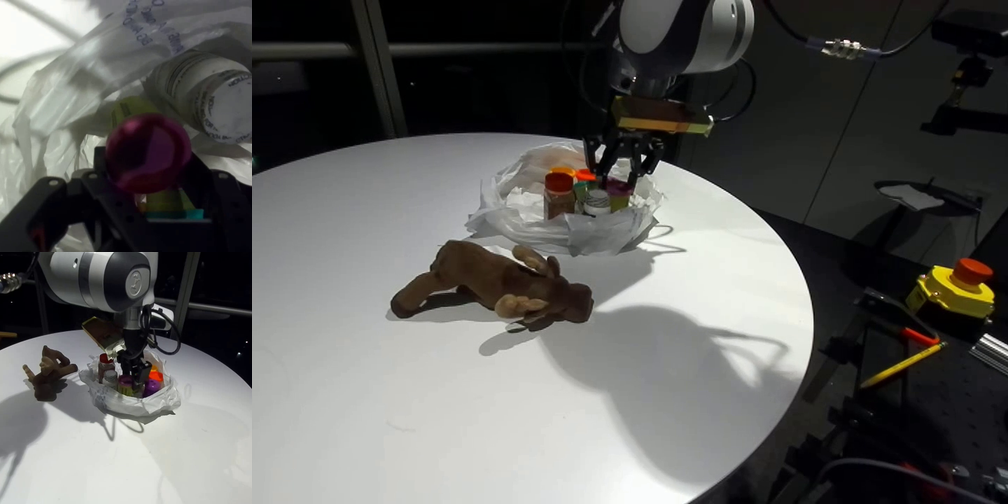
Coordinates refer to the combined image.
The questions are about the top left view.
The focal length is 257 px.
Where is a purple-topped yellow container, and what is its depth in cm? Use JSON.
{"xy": [147, 153], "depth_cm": 14.6}
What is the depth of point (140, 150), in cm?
14.6
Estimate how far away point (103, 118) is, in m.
0.22
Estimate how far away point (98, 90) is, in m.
0.15
